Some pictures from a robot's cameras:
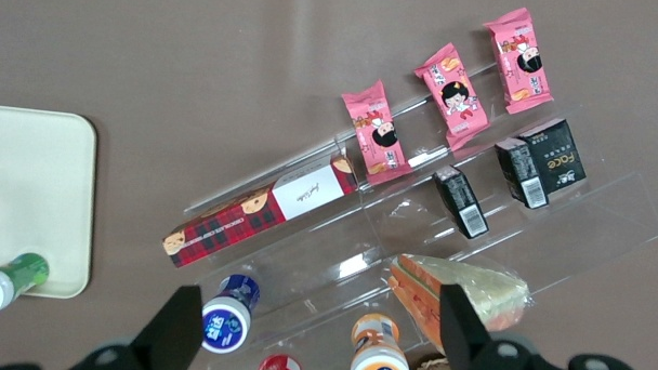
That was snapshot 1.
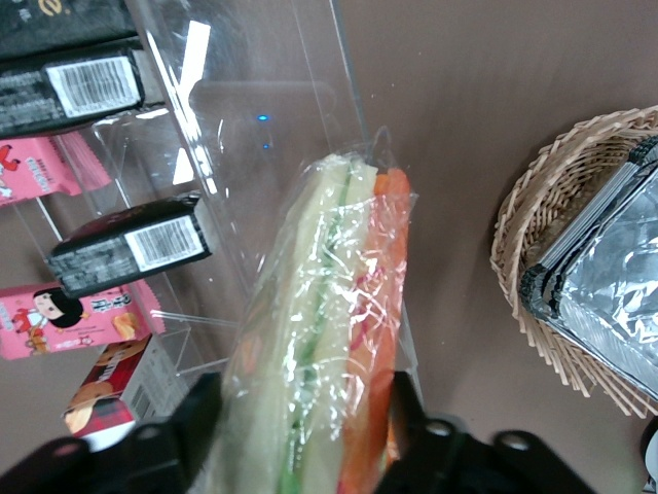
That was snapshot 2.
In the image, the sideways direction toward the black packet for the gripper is left.
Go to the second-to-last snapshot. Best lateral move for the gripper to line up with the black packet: right.
